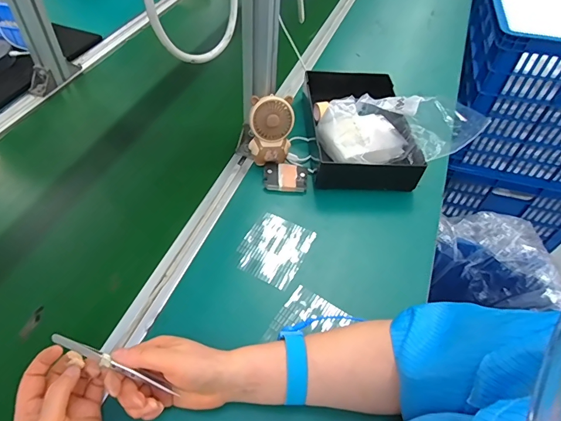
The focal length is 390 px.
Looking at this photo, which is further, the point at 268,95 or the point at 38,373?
the point at 268,95

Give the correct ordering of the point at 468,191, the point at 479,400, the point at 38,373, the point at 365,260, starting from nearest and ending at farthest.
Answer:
the point at 479,400, the point at 38,373, the point at 365,260, the point at 468,191

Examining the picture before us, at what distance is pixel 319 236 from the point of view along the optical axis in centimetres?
56.2

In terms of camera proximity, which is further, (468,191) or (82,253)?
(468,191)

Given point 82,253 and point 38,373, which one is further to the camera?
point 82,253

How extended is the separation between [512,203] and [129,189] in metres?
1.099

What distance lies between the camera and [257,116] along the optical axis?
1.953 feet

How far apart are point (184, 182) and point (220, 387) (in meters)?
0.455

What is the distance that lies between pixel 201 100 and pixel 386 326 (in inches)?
19.84

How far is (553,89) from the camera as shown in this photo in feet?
3.187

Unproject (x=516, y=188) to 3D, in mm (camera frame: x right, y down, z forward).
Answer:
(668, -63, 1162)

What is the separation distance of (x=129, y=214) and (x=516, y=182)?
1.039m

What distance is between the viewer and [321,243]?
1.829ft

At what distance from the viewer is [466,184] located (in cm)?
123.8

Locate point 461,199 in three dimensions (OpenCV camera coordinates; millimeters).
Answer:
(564, -34, 1268)

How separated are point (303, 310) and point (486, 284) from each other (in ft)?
1.476

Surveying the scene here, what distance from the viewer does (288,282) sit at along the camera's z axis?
51.2 cm

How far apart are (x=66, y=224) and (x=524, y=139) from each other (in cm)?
111.7

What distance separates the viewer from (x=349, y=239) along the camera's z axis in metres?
0.576

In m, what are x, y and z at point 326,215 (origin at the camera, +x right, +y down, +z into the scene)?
(0.068, 0.007, 0.590)

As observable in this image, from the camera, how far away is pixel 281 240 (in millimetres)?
554

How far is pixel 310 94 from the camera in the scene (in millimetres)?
719

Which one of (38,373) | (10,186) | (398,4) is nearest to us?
(38,373)
